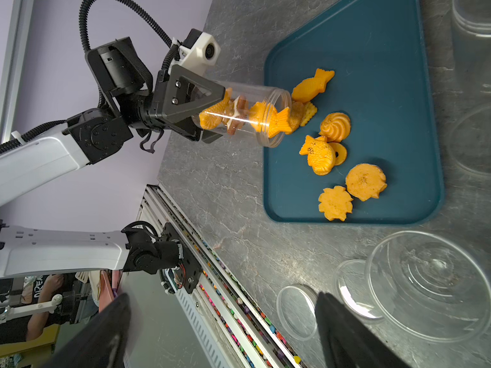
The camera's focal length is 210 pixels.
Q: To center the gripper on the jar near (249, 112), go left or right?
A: I'm going with right.
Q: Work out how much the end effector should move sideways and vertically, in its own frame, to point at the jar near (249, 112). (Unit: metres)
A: The sideways and vertical offset from the gripper's axis to the jar near (249, 112) is 0.029 metres to the right and 0.048 metres up.
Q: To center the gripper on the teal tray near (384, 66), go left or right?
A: I'm going with right.
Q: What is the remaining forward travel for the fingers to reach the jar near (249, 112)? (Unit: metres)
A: 0.190 metres ahead.
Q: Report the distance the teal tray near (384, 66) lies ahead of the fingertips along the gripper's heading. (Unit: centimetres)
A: Roughly 24.5 centimetres ahead of the tips.
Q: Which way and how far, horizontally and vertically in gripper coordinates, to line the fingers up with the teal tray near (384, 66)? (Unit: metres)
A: You'd move 0.203 metres to the right and 0.093 metres up.
